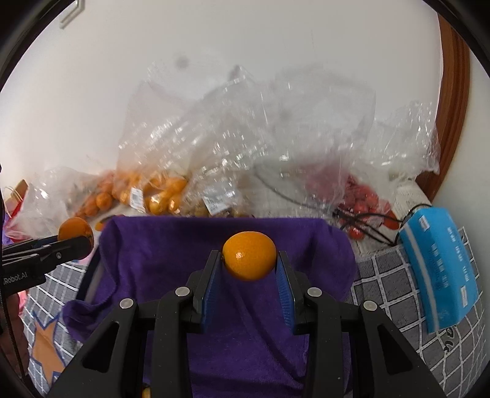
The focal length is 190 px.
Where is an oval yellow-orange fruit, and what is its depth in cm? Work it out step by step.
Position in the image: (249, 253)
Edge pixels: (224, 261), (276, 250)
Span in the image = √((276 − 224)² + (261 − 250)²) = 53 px
Physical span ≈ 3.1 cm
Distance = focal length × physical span / span in the image = 190 × 3.1 / 53 = 11.1 cm
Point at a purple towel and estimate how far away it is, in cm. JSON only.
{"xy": [249, 354], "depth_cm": 14.7}
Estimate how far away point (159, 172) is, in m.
0.294
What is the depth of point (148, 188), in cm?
29.1
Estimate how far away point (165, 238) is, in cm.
24.4
